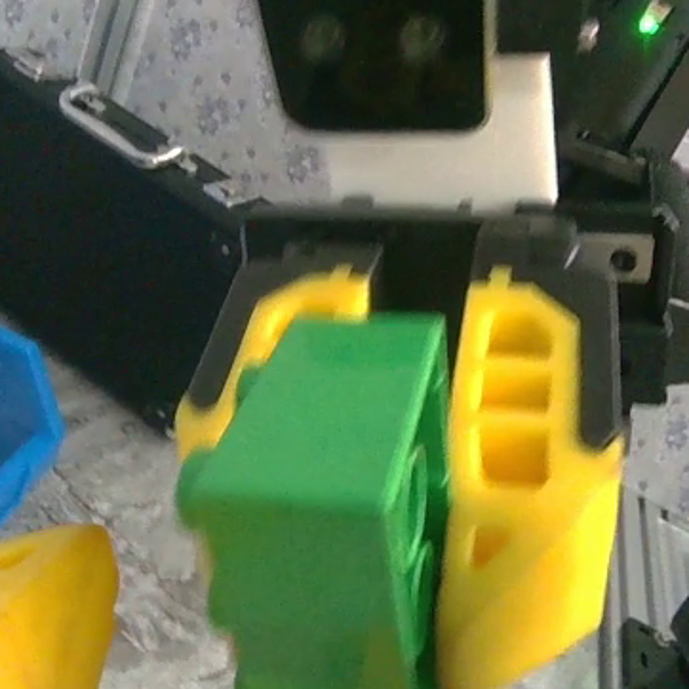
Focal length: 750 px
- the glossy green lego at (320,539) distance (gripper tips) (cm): 2.8
